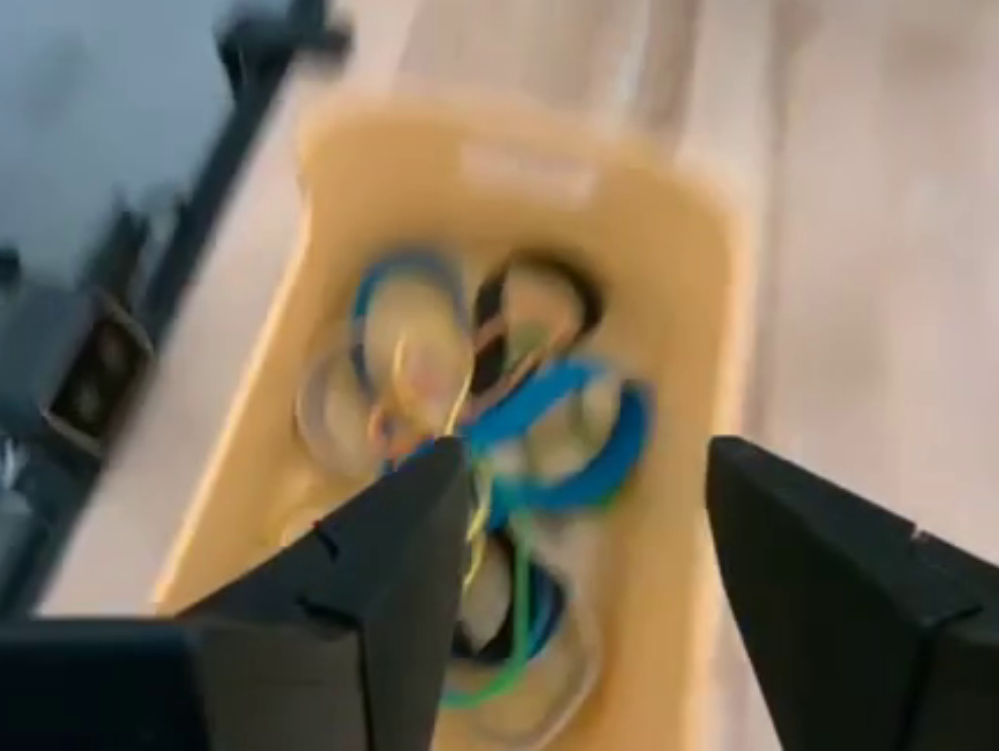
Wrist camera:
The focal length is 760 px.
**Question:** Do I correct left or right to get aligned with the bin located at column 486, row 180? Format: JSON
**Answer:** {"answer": "left"}

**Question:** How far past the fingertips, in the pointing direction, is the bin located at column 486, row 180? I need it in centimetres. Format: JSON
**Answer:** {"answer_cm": 16.4}

